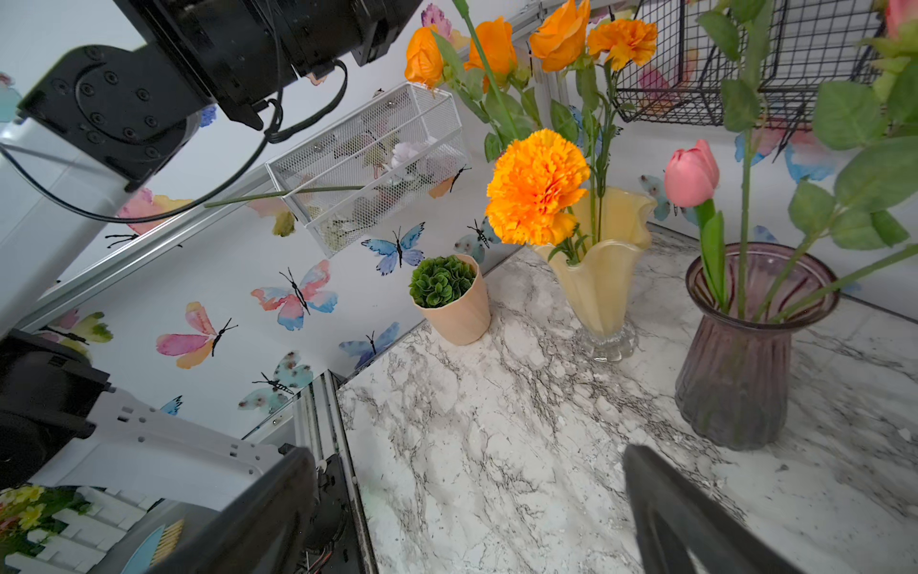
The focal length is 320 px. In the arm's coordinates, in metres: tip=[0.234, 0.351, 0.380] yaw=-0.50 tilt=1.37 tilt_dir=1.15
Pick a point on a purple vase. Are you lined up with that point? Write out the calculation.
Purple vase: at (739, 368)
Spot straight below the gripper: below the image
Offset right in the image ≈ 0.189 m
Offset up in the image ≈ 0.146 m
Image right, in the arm's axes = (cos(yaw), sin(yaw)) = (cos(-0.50), sin(-0.50)) = (0.878, -0.479)
Image up, in the arm's axes = (-sin(yaw), cos(yaw)) = (0.479, 0.878)
Move = offset right × image right + offset up × image up = 0.189 × (0.878, -0.479) + 0.146 × (0.479, 0.878) = (0.236, 0.038) m
Goal = tip + move = (0.234, 0.351) + (0.236, 0.038) = (0.470, 0.389) m
Length of the move = √(0.236² + 0.038²) = 0.239 m
Lined up (within 0.02 m)? 0.239 ≥ 0.02, so no
